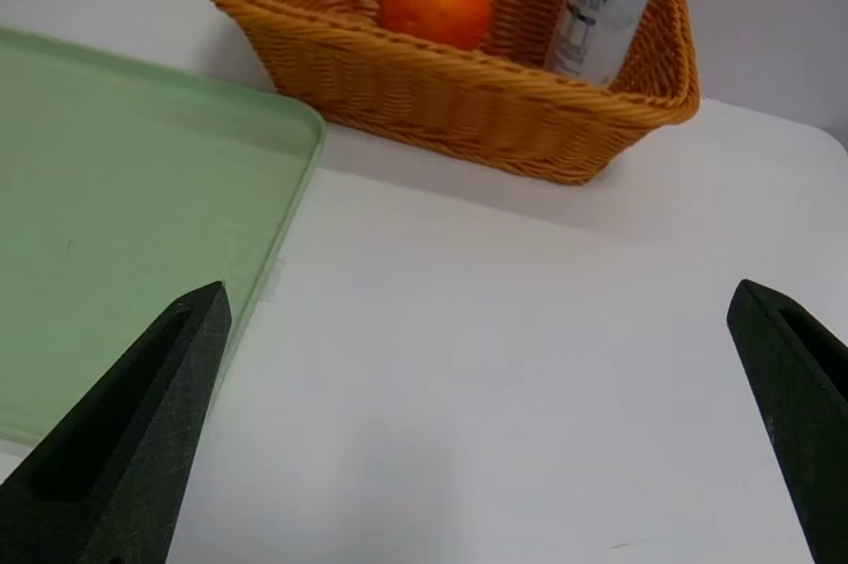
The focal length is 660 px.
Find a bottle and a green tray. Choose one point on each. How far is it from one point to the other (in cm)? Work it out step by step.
Bottle: at (597, 35), depth ~ 40.3 cm
Green tray: at (86, 191), depth ~ 36.8 cm
Gap in the image plane ~ 31.6 cm
Depth gap = 40.3 - 36.8 = 3.5 cm
Total distance = sqrt(gap in the image plane**2 + depth gap**2) = sqrt(31.6**2 + 3.5**2) = 31.8 cm
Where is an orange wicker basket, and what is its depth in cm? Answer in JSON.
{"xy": [476, 106], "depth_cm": 39.3}
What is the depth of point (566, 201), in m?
0.44
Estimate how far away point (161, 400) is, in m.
0.09
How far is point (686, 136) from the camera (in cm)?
51.0
